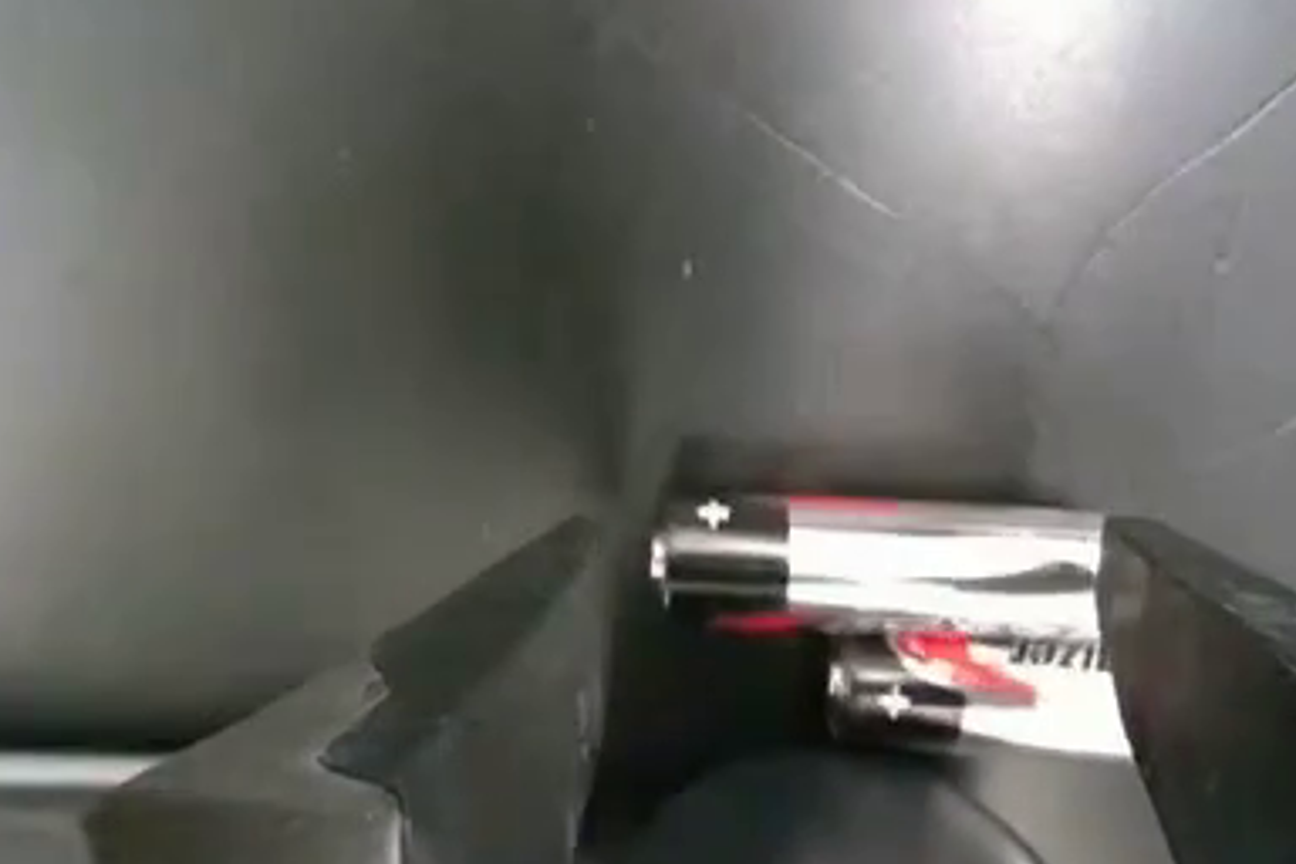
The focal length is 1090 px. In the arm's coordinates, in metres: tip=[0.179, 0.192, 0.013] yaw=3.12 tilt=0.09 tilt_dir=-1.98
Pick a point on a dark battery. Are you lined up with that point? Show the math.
Dark battery: at (808, 561)
Going straight down, the gripper lands at: (833, 490)
Gap right in the image ≈ -0.003 m
Gap up in the image ≈ -0.007 m
Image right, in the arm's axes = (cos(yaw), sin(yaw)) = (cos(3.12), sin(3.12)) = (-1.000, 0.022)
Image up, in the arm's axes = (-sin(yaw), cos(yaw)) = (-0.022, -1.000)
Move = gap right * image right + gap up * image up = -0.003 * (-1.000, 0.022) + (-0.007) * (-0.022, -1.000) = (0.003, 0.007) m
Goal = tip + move = (0.179, 0.192) + (0.003, 0.007) = (0.182, 0.199) m
Length of the move = sqrt(0.003^2 + 0.007^2) = 0.008 m
Lined up (within 0.02 m)? 0.008 < 0.02, so yes
